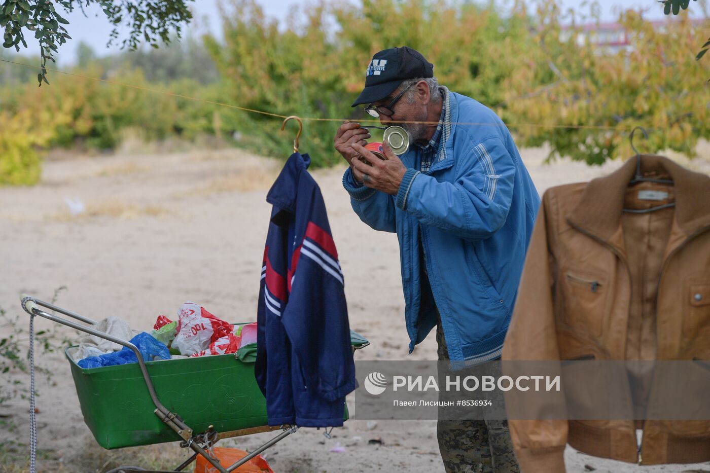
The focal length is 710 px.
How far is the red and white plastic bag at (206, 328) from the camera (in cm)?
335.0
